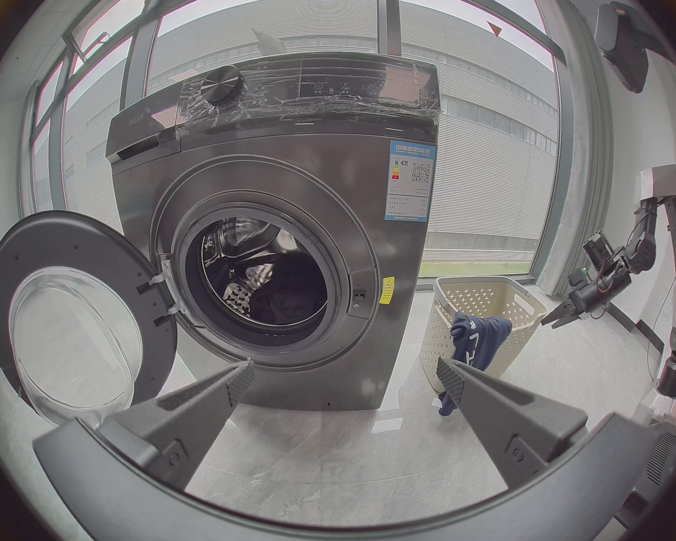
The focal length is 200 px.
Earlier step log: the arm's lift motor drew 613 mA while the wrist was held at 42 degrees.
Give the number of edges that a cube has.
12 edges
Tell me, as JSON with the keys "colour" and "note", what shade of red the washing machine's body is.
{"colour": "dark grey", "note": "The washing machine's body is not red; it is dark grey."}
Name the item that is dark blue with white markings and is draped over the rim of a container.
A garment
Which one is closer to the lens, the drum located at [282, 299] or the spot at [377, 205], in this image?
spot at [377, 205]
How far is it from the drum located at [282, 299] over to the spot at [209, 325], in metres? Number only.
0.188
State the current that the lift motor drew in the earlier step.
The lift motor drew 613 mA.
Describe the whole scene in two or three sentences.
A dark front-loading washing machine stands with its door open in front of large windows, with some dark fabric inside it. To its right, a light-coloured laundry basket has a dark blue garment hanging over its edge, and a black robot arm reaches in from the side. The gripper's two dark jaws are visible in the foreground on a pale, shiny floor.
The spot at [423, 293] or the spot at [209, 325]: which one is nearer the camera?
spot at [209, 325]
For the spot at [356, 87] and the spot at [407, 202], whose distance to the camera is larger?
spot at [407, 202]
